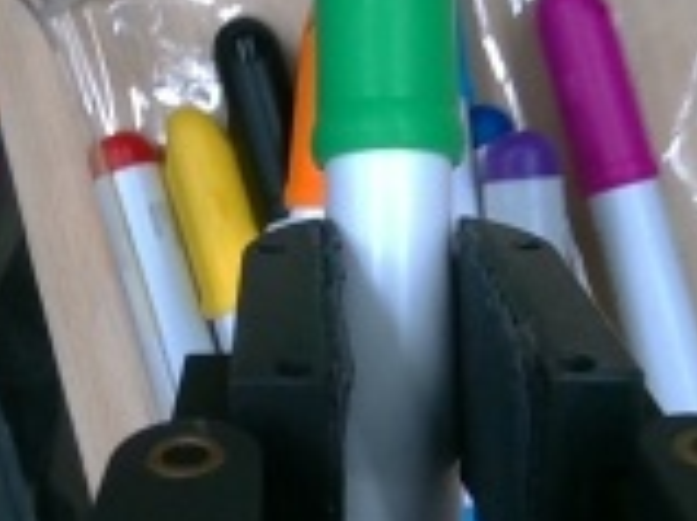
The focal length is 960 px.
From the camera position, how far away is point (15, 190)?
231 mm

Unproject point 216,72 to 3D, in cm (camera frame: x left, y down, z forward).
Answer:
(2.9, -4.2, 20.8)

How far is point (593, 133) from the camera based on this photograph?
0.199 meters

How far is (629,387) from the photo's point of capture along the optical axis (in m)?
0.076

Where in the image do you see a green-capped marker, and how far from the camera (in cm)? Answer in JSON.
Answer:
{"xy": [387, 37], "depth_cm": 11.7}

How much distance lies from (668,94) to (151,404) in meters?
0.135

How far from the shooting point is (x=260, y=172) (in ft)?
0.666

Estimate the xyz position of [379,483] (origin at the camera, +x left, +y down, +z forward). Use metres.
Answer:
(-0.003, 0.023, 0.098)

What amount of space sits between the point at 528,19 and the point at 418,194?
119mm

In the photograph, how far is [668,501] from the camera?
68 mm

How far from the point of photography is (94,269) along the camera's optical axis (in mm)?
220

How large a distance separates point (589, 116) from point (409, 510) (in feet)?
0.408

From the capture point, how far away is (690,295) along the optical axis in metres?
0.198

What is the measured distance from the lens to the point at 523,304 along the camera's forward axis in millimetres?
88

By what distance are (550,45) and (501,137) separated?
0.079 feet

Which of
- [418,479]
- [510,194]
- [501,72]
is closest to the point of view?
[418,479]

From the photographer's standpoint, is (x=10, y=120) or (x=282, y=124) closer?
(x=282, y=124)

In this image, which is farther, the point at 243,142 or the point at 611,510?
the point at 243,142
